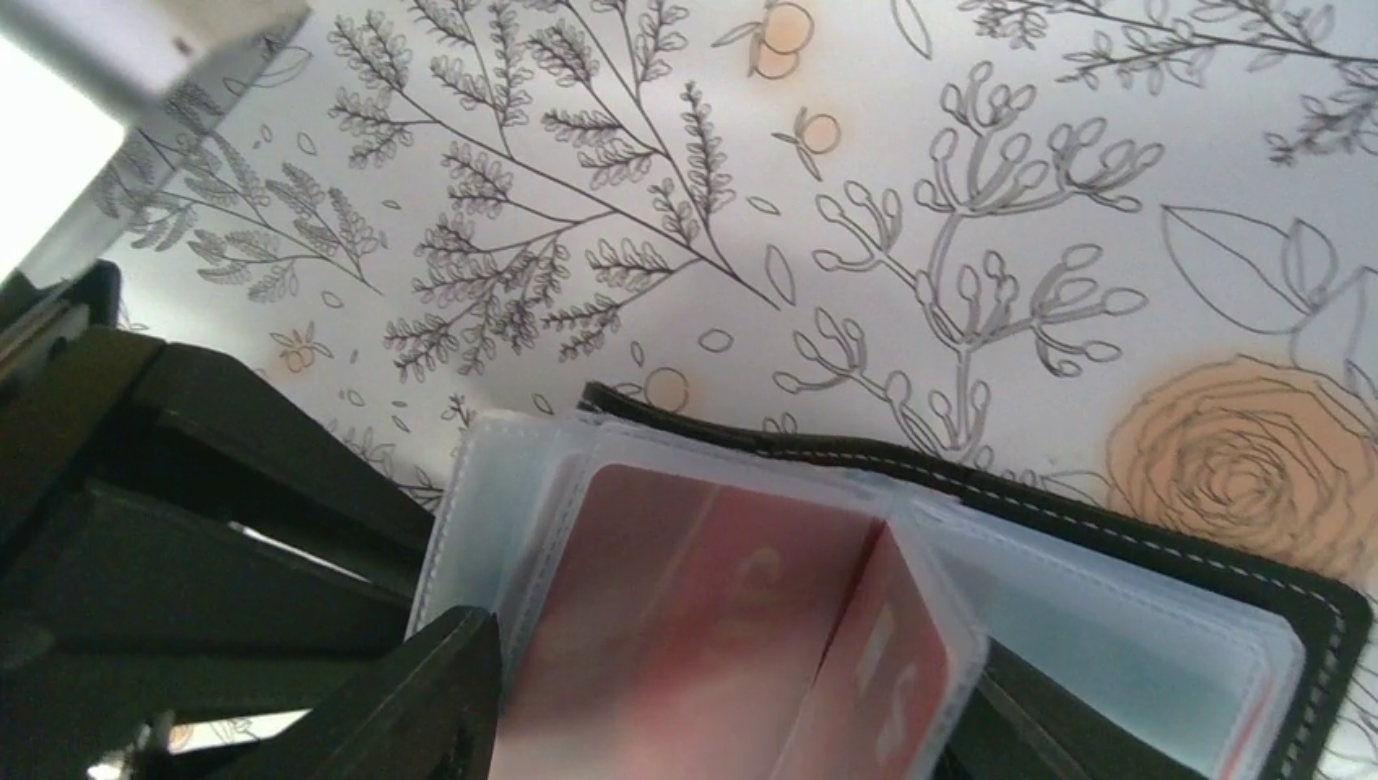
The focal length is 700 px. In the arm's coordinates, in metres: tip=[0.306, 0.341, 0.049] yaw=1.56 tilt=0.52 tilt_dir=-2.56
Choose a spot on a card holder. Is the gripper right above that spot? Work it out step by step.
Card holder: at (1328, 616)
Going straight down, the gripper lands at: (714, 634)
Gap right in the image ≈ 0.085 m
Gap up in the image ≈ 0.000 m
Image right, in the arm's axes = (cos(yaw), sin(yaw)) = (cos(1.56), sin(1.56)) = (0.011, 1.000)
Image up, in the arm's axes = (-sin(yaw), cos(yaw)) = (-1.000, 0.011)
Move = gap right × image right + gap up × image up = 0.085 × (0.011, 1.000) + 0.000 × (-1.000, 0.011) = (0.001, 0.085) m
Target = tip + move = (0.306, 0.341) + (0.001, 0.085) = (0.307, 0.426) m
Length of the move = √(0.001² + 0.085²) = 0.085 m
Lined up (within 0.02 m)? 0.085 ≥ 0.02, so no
